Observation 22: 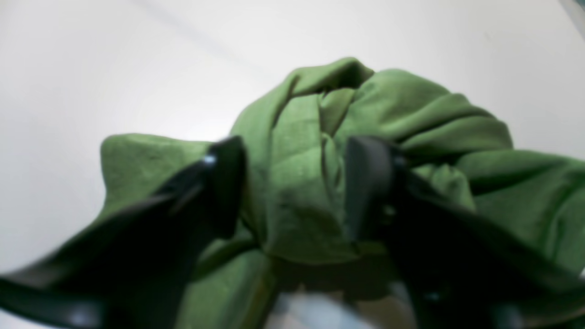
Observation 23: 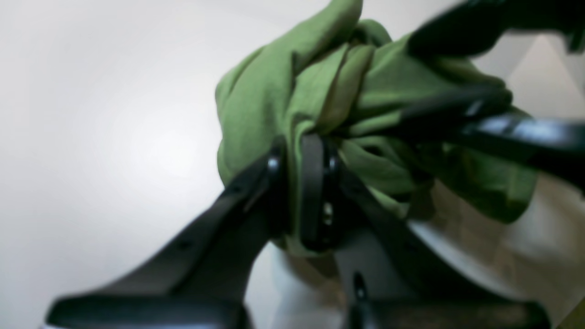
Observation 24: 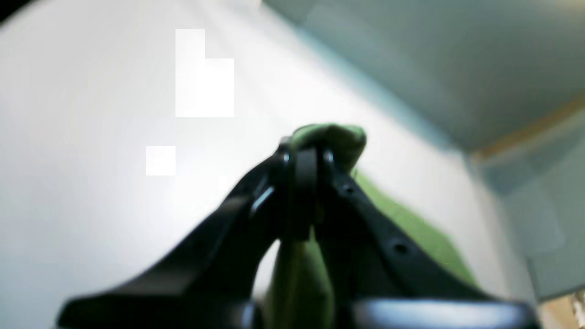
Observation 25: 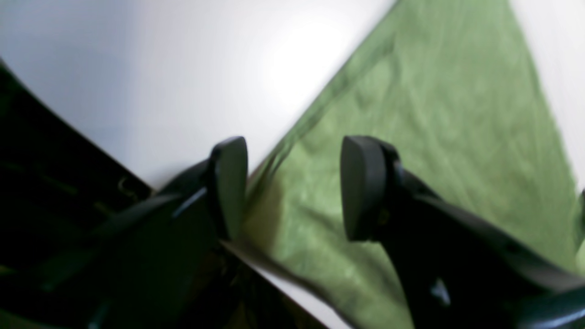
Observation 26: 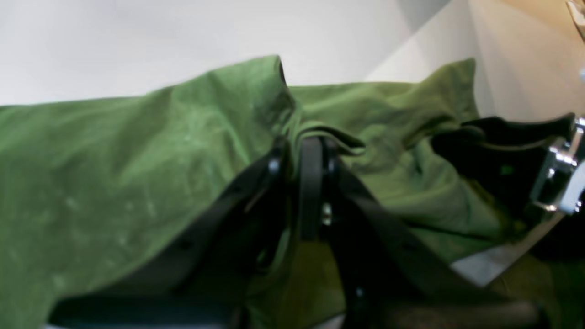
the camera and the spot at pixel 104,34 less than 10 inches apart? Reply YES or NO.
YES
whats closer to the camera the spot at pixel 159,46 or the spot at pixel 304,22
the spot at pixel 159,46
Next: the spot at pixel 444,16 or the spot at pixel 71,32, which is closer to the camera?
the spot at pixel 71,32
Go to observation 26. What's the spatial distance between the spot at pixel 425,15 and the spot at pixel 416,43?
about 2.2 inches
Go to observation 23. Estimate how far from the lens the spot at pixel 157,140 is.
about 6.9 inches
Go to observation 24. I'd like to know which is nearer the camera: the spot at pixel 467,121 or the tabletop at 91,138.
the tabletop at 91,138
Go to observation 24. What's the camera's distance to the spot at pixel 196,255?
about 2.4 inches
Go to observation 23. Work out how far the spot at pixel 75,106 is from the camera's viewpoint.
about 6.9 inches
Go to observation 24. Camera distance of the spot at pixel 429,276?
about 2.1 inches
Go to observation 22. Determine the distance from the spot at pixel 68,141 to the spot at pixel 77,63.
about 3.2 inches
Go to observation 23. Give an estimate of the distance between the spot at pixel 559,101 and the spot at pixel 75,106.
about 17.5 inches
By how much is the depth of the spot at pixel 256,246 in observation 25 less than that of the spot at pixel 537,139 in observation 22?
1.5 inches
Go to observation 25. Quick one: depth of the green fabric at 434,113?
about 9.0 inches
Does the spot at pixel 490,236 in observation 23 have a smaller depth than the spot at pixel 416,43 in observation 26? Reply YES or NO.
YES
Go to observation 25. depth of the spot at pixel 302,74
about 7.0 inches
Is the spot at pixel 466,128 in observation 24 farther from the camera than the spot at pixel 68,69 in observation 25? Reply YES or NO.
YES
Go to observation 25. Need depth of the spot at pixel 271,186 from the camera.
about 6.7 inches
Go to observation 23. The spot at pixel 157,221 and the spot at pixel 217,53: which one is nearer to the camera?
the spot at pixel 157,221
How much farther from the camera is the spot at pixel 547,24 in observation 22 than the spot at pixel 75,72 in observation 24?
1.5 inches
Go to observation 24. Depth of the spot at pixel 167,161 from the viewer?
about 10.1 inches
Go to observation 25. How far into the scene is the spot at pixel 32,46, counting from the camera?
about 4.7 inches
